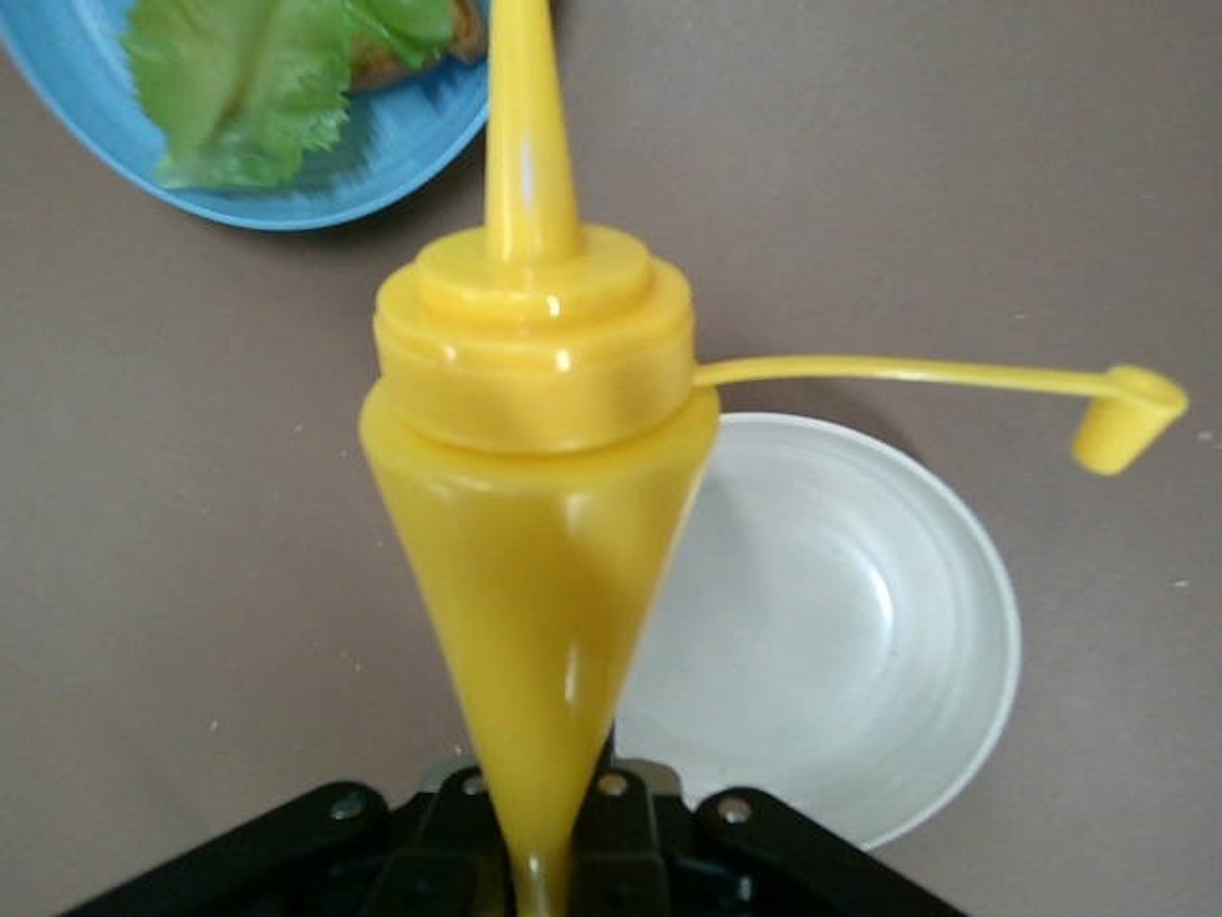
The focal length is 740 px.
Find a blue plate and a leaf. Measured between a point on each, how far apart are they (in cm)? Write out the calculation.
Blue plate: at (405, 132), depth ≈ 24.1 cm
Leaf: at (239, 77), depth ≈ 22.5 cm
Difference across the image ≈ 4.8 cm
Depth difference = 24.1 − 22.5 = 1.6 cm
Total distance = √(difference across the image² + depth difference²) = √(4.8² + 1.6²) = 5.1 cm
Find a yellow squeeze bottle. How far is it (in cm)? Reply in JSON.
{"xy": [541, 425], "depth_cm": 8.8}
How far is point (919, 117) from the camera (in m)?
0.238
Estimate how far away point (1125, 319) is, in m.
0.252
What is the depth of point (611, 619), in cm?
10.3
